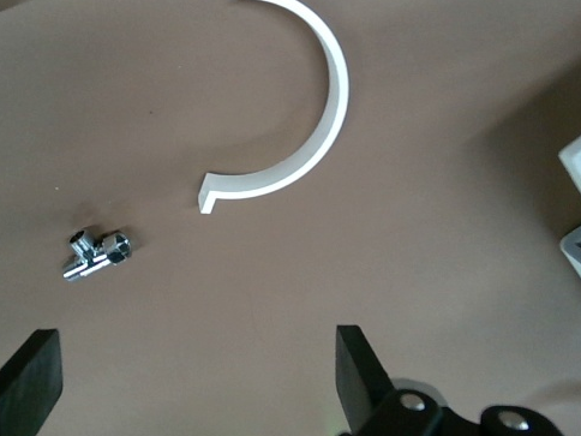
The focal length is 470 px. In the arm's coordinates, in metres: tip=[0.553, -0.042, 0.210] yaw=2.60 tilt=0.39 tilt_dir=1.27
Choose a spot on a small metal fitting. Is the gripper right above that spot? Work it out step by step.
Small metal fitting: at (111, 249)
Spot straight below the gripper: (186, 116)
Gap right in the image: about -0.070 m
Gap up in the image: about -0.105 m
Image right, in the arm's axes = (cos(yaw), sin(yaw)) = (cos(2.60), sin(2.60)) = (-0.857, 0.516)
Image up, in the arm's axes = (-sin(yaw), cos(yaw)) = (-0.516, -0.857)
Move = gap right * image right + gap up * image up = -0.070 * (-0.857, 0.516) + (-0.105) * (-0.516, -0.857) = (0.114, 0.054) m
Goal = tip + move = (0.553, -0.042) + (0.114, 0.054) = (0.667, 0.012) m
Length of the move = sqrt(0.114^2 + 0.054^2) = 0.126 m
Lined up (within 0.02 m)? 0.126 >= 0.02, so no
